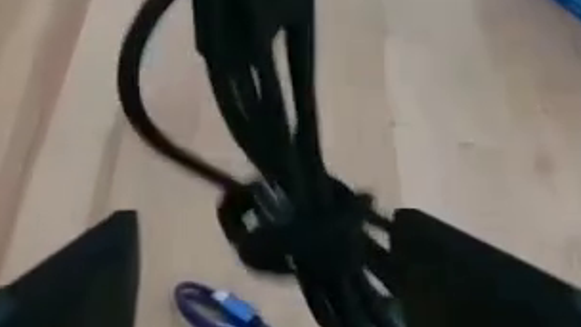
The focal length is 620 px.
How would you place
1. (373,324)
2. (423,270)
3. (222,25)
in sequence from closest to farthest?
(423,270)
(222,25)
(373,324)

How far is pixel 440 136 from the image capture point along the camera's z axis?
455 mm

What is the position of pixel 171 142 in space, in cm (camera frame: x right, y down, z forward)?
(-7.4, -1.3, 37.6)

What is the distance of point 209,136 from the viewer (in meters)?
0.399

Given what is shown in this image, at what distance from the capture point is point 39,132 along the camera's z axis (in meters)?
0.365

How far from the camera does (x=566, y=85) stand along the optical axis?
52.6 centimetres

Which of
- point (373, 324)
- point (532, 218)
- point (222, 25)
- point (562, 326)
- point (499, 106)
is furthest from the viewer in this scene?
point (499, 106)

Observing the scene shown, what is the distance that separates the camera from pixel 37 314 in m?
0.065

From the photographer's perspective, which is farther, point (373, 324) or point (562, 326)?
point (373, 324)

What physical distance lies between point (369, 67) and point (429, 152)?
0.264 feet

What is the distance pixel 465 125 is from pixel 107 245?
0.414 meters

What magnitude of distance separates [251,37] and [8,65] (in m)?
0.307

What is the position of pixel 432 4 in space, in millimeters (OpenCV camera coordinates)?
(119, -136, 542)

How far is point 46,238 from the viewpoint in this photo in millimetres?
330

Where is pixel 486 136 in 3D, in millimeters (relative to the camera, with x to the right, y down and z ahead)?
(138, -20, 467)

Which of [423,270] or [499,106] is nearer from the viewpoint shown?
[423,270]

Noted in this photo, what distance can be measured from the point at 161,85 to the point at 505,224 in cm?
24.3

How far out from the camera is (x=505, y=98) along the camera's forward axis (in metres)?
0.498

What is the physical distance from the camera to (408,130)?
450 mm

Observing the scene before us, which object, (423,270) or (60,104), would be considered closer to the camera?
(423,270)

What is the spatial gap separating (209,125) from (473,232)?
18.1 centimetres

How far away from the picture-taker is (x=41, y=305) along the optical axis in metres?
0.067

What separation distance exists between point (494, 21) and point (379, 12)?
0.342ft
